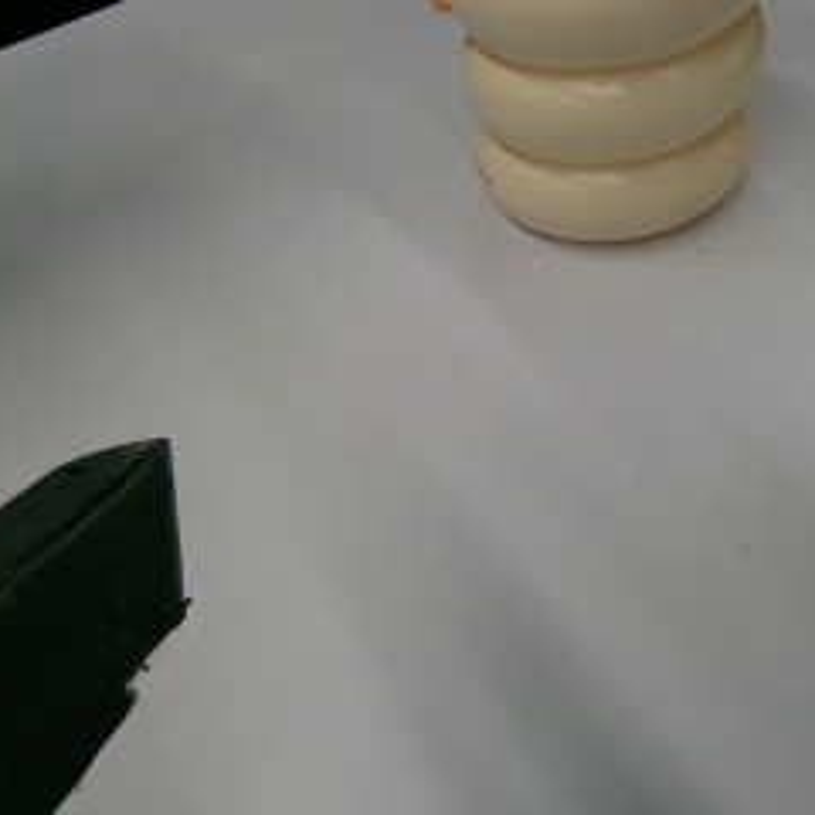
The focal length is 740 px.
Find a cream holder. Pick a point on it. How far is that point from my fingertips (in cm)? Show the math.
Where the fingertips would meet: at (522, 450), depth ≈ 11.2 cm
Cream holder: at (606, 83), depth ≈ 22.0 cm
Forward = object depth - fingertip depth = 22.0 - 11.2 = 10.8 cm
Right of the fingertips ≈ 3.4 cm
Down from the fingertips ≈ -10.3 cm
Straight-line distance = √(forward² + right² + down²) = √(10.8² + 3.4² + (-10.3)²) = 15.3 cm
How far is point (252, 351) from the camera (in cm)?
26.8
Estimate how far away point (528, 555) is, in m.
0.199
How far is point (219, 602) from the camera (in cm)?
20.7
